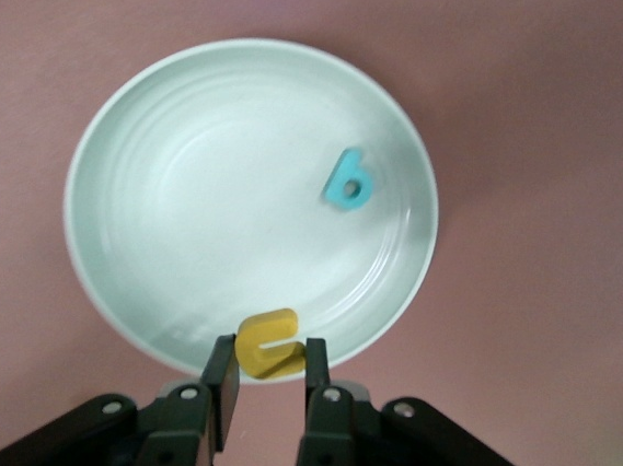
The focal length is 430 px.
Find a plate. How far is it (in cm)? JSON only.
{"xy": [205, 223], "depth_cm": 24.9}
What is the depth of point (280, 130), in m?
0.232
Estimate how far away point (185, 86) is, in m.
0.215
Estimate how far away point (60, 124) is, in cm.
22.8
